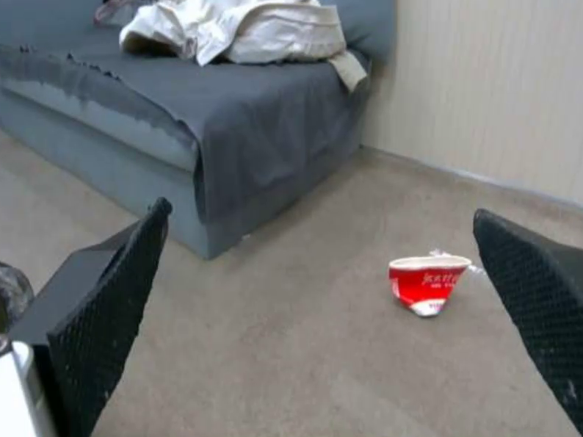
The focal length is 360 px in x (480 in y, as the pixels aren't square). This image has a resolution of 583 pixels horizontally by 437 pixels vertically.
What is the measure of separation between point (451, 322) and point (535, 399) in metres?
0.163

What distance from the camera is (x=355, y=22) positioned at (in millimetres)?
1075

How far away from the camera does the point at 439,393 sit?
1.865 feet

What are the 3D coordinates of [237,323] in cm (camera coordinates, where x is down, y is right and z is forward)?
(15.3, -10.3, 69.4)

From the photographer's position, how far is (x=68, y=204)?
3.508 ft

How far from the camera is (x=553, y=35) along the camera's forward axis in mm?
942

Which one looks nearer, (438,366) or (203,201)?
(438,366)

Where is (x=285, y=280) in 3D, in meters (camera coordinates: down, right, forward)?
(0.103, -0.011, 0.789)

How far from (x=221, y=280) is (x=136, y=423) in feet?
0.958

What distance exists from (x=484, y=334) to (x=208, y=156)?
57.4cm

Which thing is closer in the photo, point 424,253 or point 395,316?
point 395,316

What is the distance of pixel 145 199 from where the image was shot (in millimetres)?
937

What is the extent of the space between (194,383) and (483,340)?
516 mm

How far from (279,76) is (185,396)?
1.922 ft

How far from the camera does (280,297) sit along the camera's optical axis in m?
0.747

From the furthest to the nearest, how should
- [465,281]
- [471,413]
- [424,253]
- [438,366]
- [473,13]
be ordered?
1. [473,13]
2. [424,253]
3. [465,281]
4. [438,366]
5. [471,413]

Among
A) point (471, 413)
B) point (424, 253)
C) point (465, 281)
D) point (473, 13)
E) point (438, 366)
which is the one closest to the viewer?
point (471, 413)

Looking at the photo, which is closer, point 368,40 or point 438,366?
point 438,366

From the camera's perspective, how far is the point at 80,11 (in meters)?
1.563

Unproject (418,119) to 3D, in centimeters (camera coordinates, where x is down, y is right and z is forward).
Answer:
(-24.9, 43.0, 120.9)

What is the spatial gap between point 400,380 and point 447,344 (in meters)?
0.123

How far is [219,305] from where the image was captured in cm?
73.2

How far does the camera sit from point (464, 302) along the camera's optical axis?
2.385 feet
